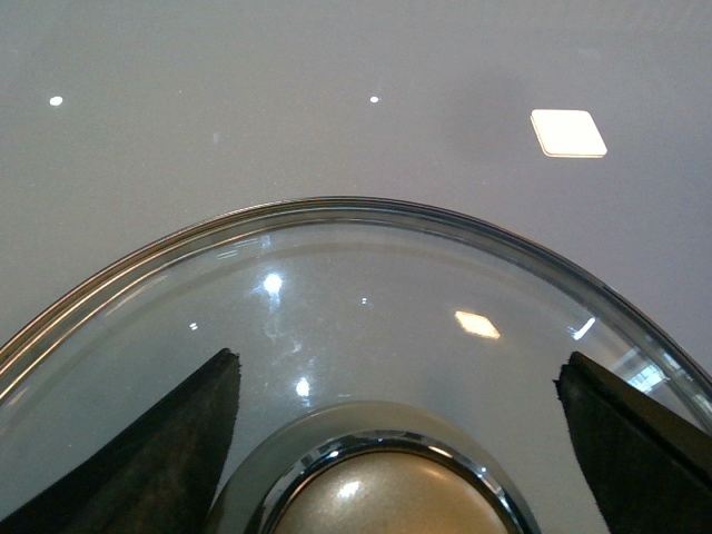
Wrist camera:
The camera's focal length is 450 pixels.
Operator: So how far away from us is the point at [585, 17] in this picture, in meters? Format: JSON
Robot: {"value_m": 0.302}
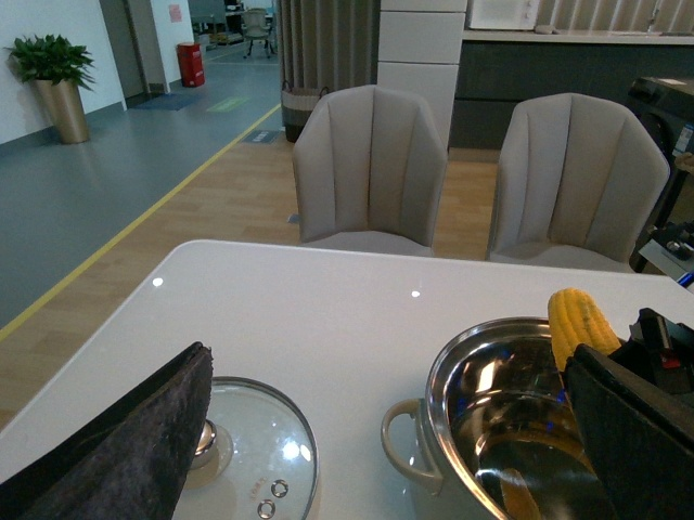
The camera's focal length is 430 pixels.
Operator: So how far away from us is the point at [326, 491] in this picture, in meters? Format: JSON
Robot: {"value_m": 0.433}
